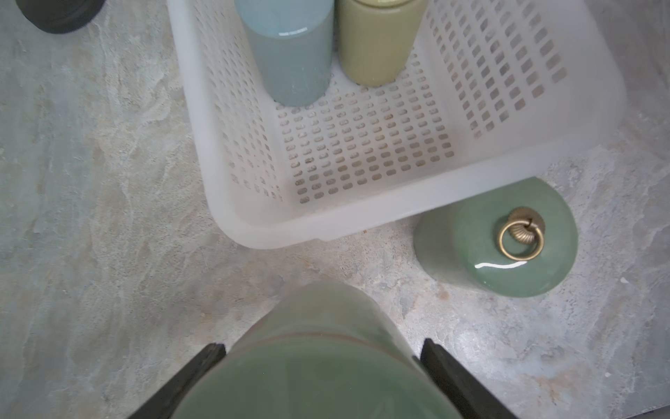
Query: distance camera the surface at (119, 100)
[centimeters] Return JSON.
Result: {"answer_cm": 27.9}
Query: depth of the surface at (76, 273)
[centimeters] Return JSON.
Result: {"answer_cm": 25.0}
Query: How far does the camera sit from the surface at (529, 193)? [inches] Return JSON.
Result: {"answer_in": 5.6}
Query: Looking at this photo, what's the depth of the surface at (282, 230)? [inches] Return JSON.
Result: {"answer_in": 5.5}
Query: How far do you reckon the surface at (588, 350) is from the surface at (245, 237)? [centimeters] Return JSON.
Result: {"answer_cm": 31.3}
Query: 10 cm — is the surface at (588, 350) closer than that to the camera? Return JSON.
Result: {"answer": false}
